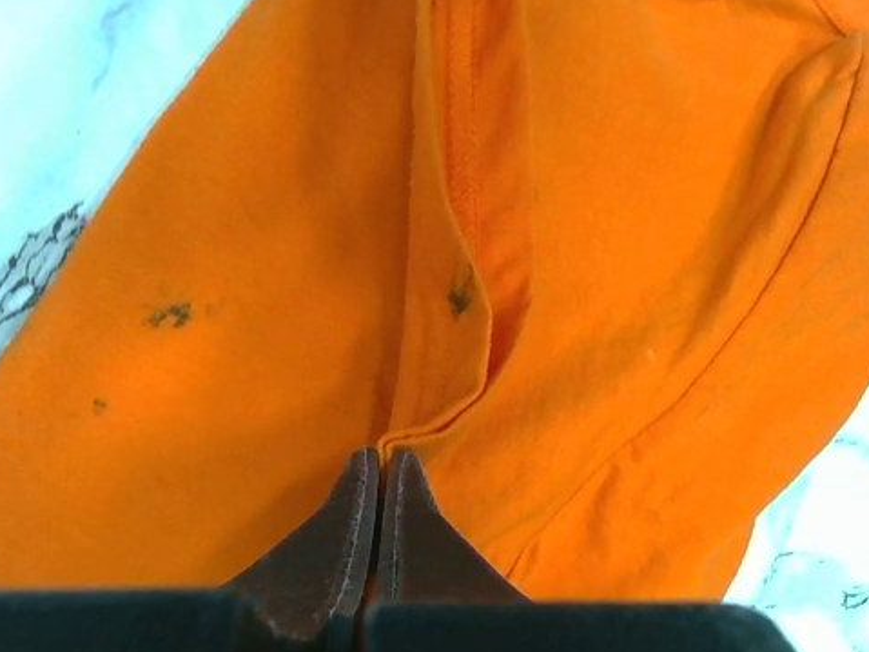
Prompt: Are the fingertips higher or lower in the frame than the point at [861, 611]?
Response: higher

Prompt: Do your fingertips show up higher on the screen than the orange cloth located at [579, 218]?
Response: no

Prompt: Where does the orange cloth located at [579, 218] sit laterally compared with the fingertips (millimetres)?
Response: 49 to the right

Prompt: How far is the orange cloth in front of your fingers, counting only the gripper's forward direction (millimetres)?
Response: 73

